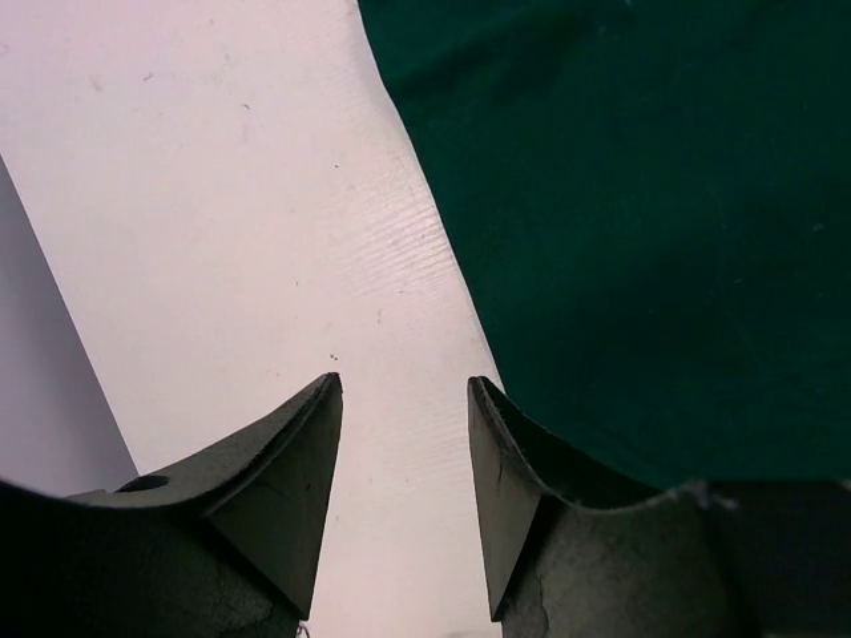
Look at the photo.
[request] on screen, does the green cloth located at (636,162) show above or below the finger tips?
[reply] above
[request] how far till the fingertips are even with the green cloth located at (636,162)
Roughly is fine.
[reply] approximately 15 cm
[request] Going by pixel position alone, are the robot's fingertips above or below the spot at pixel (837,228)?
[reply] below
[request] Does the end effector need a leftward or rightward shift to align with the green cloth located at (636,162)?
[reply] right
